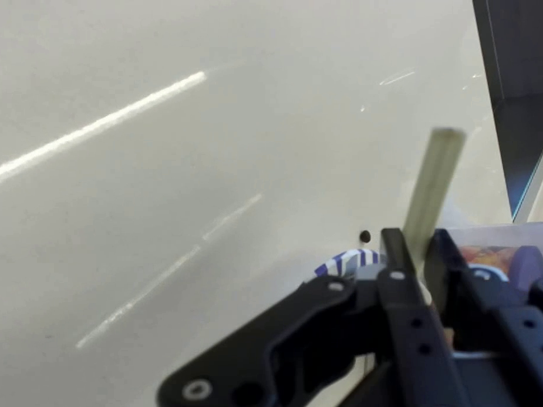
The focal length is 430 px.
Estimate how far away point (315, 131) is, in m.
0.243
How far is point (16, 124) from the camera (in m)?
0.133
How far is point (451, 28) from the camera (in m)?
0.385
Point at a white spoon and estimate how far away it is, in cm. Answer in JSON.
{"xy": [434, 182], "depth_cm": 15.3}
